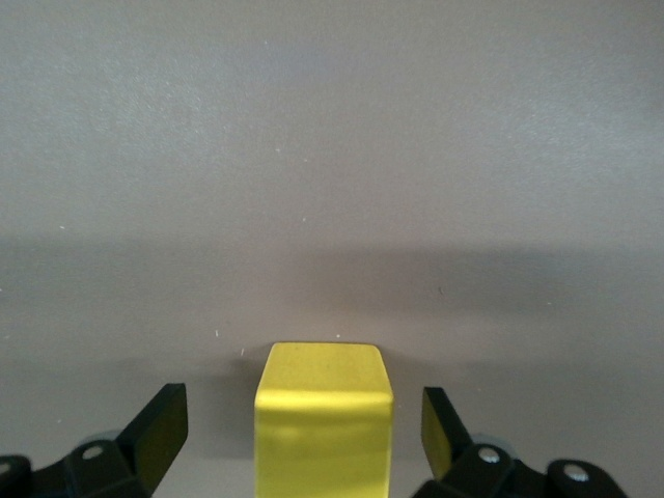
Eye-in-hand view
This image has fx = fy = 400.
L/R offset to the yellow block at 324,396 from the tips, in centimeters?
0.7 cm right.
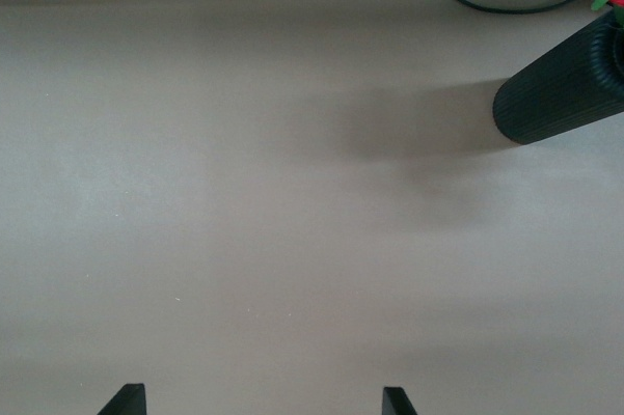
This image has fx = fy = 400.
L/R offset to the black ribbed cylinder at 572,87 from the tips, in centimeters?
29.7 cm right.
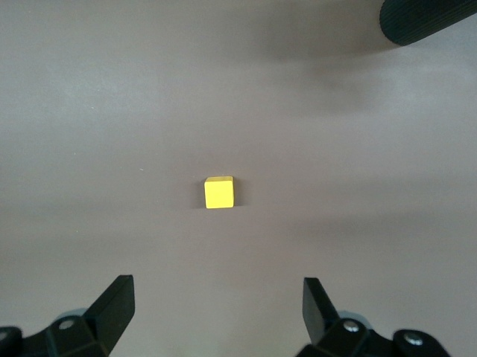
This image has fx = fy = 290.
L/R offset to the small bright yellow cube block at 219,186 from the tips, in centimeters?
2.3 cm left.
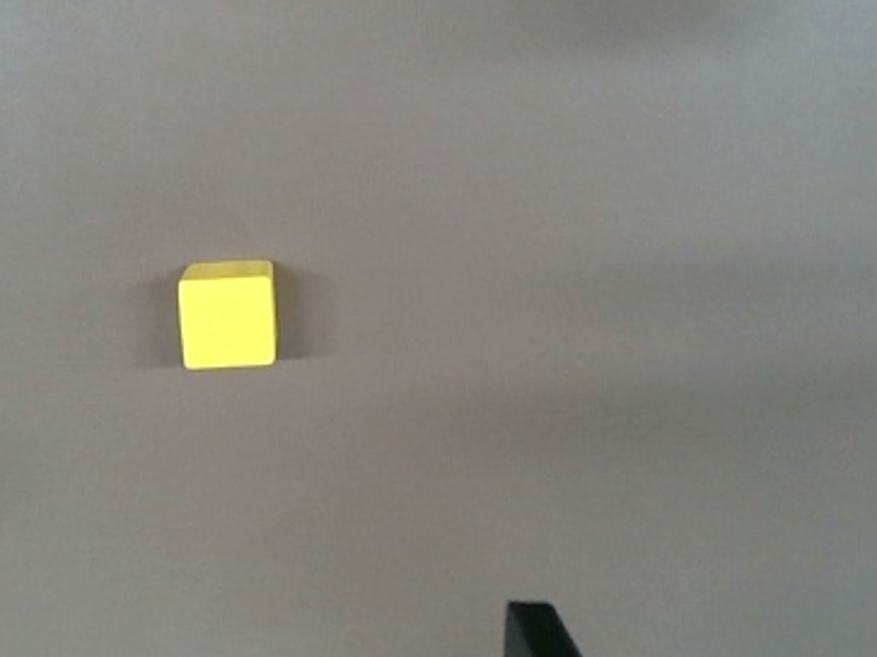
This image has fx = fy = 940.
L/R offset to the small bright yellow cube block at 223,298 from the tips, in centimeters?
2.7 cm left.
